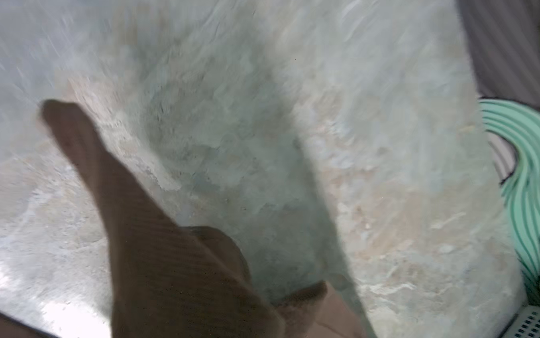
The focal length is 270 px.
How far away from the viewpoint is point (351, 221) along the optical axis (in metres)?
0.319

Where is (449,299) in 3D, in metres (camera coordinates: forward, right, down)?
(0.460, 0.275, 0.194)

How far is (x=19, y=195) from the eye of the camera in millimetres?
152

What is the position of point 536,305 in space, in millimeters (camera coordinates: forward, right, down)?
(606, 512, 254)

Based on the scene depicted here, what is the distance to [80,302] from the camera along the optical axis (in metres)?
0.178

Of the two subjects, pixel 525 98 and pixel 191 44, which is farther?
pixel 525 98

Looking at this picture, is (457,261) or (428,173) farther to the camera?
(457,261)

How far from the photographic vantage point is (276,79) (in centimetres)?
24.4

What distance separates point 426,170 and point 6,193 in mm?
423

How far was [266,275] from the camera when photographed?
26.9 centimetres

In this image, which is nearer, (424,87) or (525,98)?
(424,87)

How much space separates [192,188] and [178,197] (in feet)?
0.044

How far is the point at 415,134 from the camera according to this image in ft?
1.148

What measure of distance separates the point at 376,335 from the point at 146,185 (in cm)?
36.7

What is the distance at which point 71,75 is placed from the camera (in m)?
0.163

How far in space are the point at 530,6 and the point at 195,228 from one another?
39.2 centimetres

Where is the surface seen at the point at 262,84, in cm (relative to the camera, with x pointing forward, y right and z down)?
(23.8, -0.9, -6.5)

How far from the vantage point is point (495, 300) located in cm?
54.2

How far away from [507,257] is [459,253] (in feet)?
0.483

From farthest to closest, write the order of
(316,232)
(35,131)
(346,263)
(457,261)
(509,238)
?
(509,238)
(457,261)
(346,263)
(316,232)
(35,131)

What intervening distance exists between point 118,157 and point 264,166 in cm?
12.5

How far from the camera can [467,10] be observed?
1.173 ft

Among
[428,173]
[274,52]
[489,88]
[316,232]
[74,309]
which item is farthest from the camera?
[489,88]
